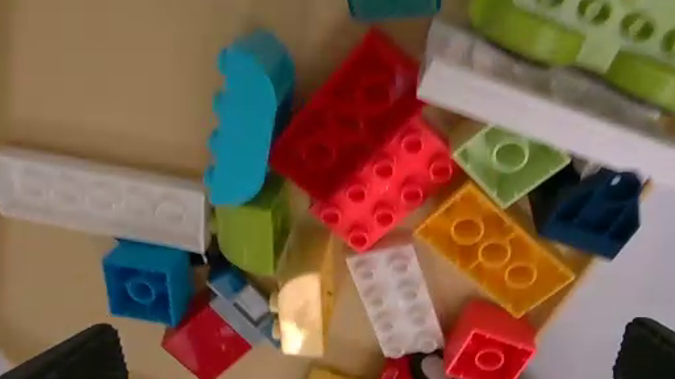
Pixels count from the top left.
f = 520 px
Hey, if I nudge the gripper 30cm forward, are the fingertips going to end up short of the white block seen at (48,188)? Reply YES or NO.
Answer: NO.
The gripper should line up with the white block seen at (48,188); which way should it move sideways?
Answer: Left.
